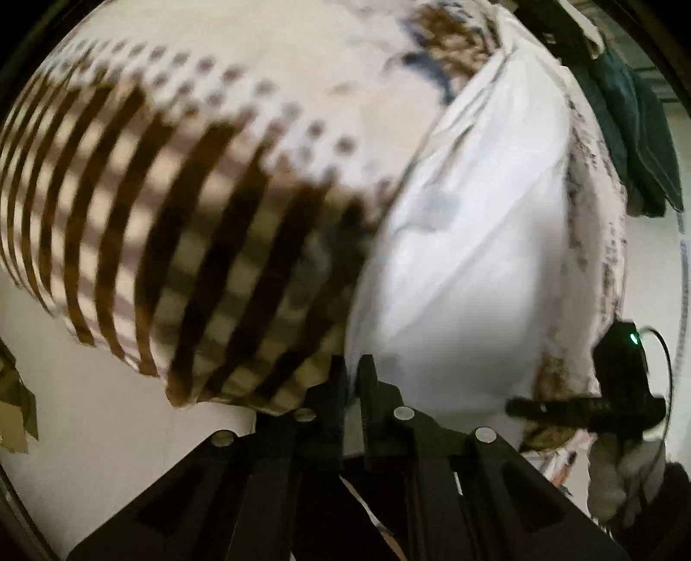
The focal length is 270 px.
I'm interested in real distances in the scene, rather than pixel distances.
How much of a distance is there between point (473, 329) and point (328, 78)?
18.6 cm

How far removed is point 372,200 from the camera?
0.132m

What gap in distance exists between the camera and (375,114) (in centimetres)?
12.7

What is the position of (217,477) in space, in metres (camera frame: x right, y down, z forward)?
(-0.030, 0.042, 0.043)

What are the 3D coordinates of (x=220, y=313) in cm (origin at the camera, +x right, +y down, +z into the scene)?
(-6.2, 1.0, 11.6)

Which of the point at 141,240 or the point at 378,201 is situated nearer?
the point at 141,240

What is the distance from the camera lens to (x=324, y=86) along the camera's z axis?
11.3 cm

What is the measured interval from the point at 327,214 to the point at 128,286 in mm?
104

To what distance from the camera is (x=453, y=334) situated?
6.41 inches

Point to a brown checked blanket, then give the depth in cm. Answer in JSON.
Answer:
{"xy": [181, 241], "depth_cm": 9.9}

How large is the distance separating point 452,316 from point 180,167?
174 mm

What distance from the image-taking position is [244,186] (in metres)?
0.106

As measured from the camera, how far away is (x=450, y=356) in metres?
0.166

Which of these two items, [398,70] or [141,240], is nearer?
[141,240]

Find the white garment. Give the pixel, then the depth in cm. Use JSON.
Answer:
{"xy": [470, 258], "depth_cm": 15.5}

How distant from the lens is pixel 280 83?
103mm

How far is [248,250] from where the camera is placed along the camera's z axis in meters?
0.113

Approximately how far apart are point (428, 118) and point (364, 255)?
0.346 ft

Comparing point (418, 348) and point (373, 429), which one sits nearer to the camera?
point (373, 429)
